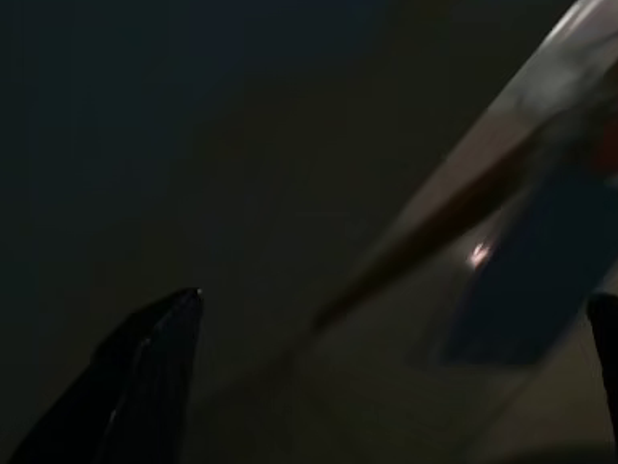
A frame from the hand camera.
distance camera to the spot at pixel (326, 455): 85 centimetres
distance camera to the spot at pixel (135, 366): 8 centimetres
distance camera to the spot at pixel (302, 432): 85 centimetres
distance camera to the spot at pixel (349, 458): 86 centimetres
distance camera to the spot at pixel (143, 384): 8 centimetres
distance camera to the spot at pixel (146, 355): 9 centimetres
